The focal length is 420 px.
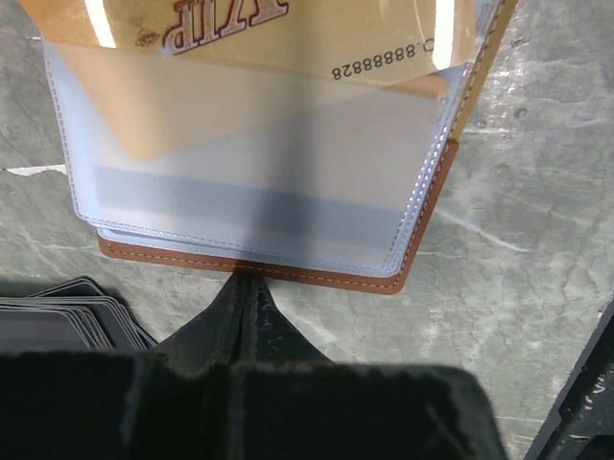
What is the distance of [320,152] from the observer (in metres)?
0.10

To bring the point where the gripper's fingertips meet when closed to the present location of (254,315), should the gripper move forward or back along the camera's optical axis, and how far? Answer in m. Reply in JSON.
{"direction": "back", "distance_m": 0.049}

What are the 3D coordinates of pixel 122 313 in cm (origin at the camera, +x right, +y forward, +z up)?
(-7.5, 16.2, -3.4)

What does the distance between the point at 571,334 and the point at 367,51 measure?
13.0 cm

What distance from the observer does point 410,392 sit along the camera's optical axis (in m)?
0.03

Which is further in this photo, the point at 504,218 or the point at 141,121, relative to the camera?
the point at 504,218

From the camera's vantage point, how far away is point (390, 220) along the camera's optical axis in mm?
113

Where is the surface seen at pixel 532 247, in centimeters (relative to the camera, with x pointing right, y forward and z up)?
(6.8, 13.1, -0.5)

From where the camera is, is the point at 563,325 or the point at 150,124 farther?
the point at 563,325

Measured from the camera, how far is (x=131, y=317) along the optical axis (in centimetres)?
17.1

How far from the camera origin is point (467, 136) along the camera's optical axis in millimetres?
109

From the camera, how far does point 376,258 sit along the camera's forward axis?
0.12 m

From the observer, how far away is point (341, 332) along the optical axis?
16.5 centimetres

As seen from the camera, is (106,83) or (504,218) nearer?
(106,83)

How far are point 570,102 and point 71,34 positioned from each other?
0.376 feet

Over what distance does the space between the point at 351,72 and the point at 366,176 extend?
0.03m

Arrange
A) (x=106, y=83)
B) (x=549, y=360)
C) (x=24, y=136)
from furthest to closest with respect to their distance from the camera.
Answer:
(x=549, y=360)
(x=24, y=136)
(x=106, y=83)

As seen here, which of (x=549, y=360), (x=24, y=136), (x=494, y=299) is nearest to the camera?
(x=24, y=136)

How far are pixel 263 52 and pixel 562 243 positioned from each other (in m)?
0.10

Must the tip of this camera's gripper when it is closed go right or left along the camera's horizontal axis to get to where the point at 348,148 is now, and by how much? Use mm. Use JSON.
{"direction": "right", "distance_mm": 31}

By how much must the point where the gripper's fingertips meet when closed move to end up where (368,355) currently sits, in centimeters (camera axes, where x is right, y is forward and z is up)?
(4.6, 2.6, -3.3)

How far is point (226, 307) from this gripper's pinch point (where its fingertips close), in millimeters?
44

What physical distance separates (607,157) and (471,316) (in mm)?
67

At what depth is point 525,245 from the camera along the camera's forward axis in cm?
13.1

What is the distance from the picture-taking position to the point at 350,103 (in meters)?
0.09

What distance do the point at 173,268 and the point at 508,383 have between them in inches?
5.69

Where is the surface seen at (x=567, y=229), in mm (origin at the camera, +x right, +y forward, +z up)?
(74, 126, 0)
